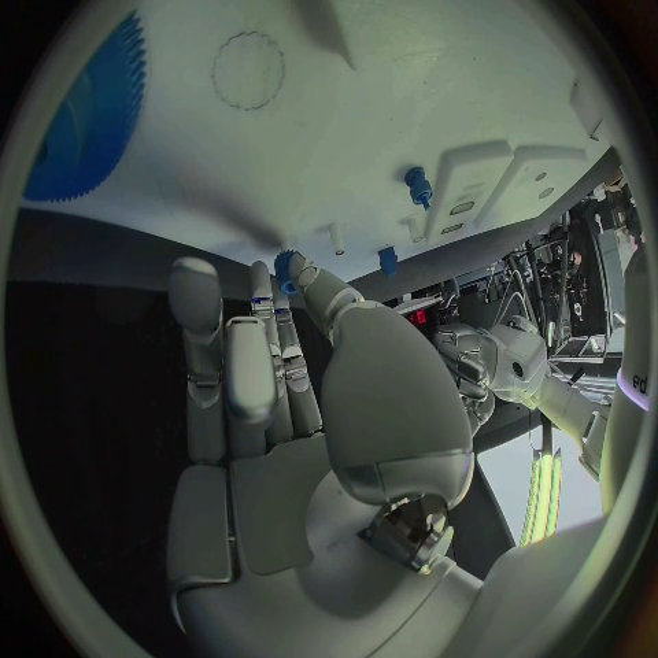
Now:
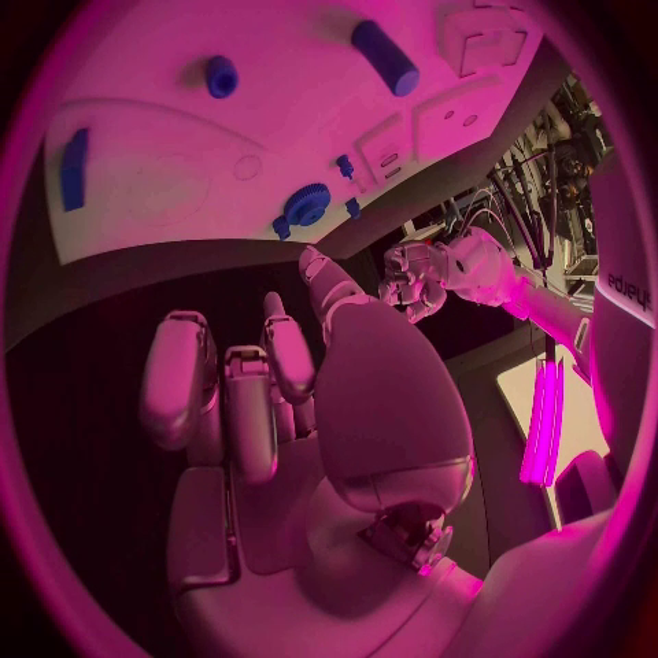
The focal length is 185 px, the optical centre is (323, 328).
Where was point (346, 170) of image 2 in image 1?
[420, 194]
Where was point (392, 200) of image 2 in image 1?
[420, 264]
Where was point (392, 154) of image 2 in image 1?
[469, 201]
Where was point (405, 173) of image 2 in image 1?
[457, 234]
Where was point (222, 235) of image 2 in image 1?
[184, 234]
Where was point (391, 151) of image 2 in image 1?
[471, 196]
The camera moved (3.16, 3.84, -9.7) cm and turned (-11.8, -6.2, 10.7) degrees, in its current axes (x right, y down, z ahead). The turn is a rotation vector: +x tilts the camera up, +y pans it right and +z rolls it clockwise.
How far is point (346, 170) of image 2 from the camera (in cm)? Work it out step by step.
Match in image 1: (420, 194)
Lens distortion: too large to triangulate
Depth by eye ≈ 16.8 cm
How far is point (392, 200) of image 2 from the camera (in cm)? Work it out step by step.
Match in image 1: (420, 264)
Lens distortion: too large to triangulate
Depth by eye ≈ 35.7 cm
